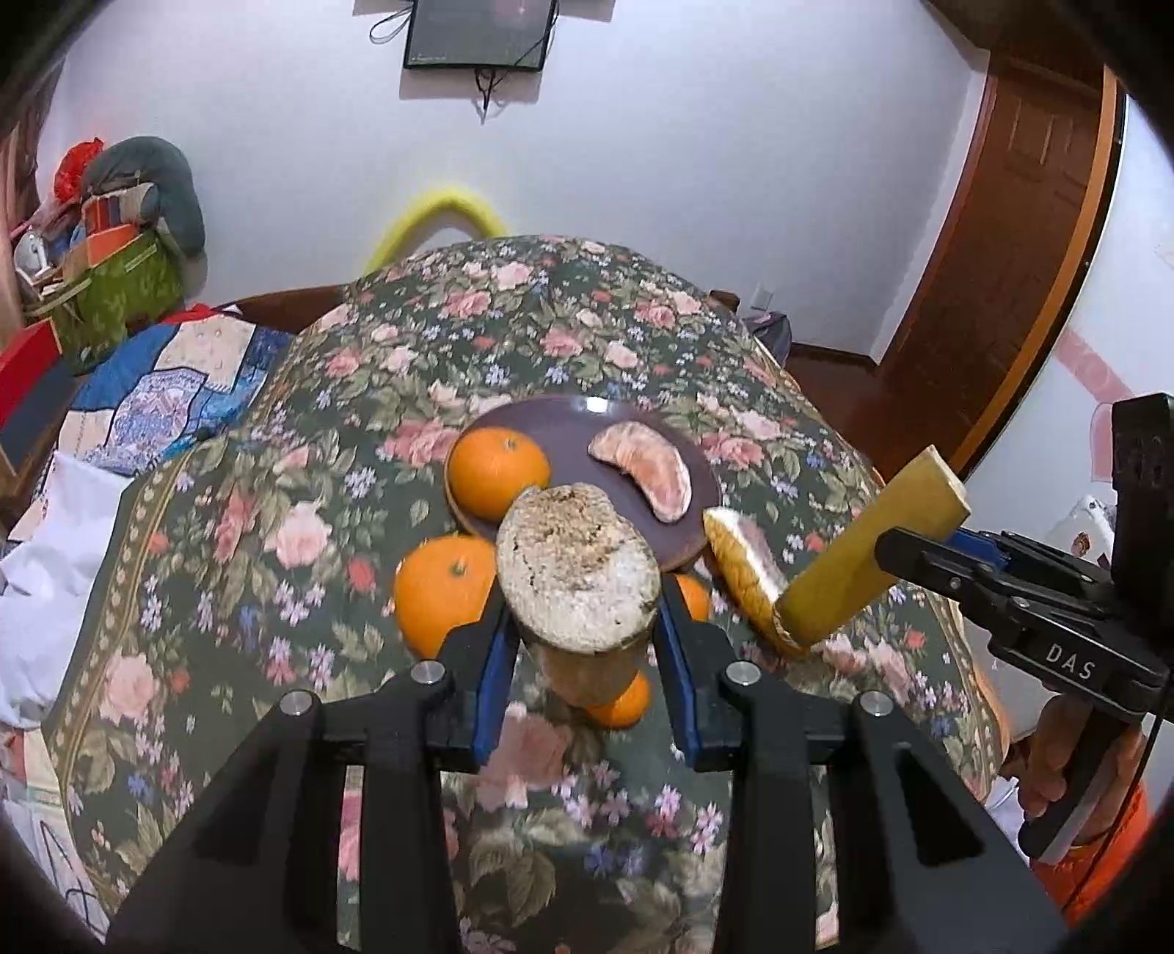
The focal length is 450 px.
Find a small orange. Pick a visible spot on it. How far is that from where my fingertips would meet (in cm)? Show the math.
Where the fingertips would meet: pixel (587, 591), depth ≈ 13.1 cm
Small orange: pixel (495, 465), depth ≈ 25.8 cm
Forward = object depth − fingertip depth = 25.8 − 13.1 = 12.7 cm
Right of the fingertips ≈ -5.3 cm
Down from the fingertips ≈ -3.9 cm
Total distance = √(forward² + right² + down²) = √(12.7² + (-5.3)² + (-3.9)²) = 14.3 cm
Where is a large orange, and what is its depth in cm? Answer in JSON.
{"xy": [442, 584], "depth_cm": 19.4}
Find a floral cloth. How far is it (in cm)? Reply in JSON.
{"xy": [246, 584], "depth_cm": 19.8}
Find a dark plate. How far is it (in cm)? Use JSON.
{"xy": [560, 422], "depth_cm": 37.0}
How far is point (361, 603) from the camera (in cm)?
21.7
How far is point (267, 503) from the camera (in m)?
0.233
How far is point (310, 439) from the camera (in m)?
0.287
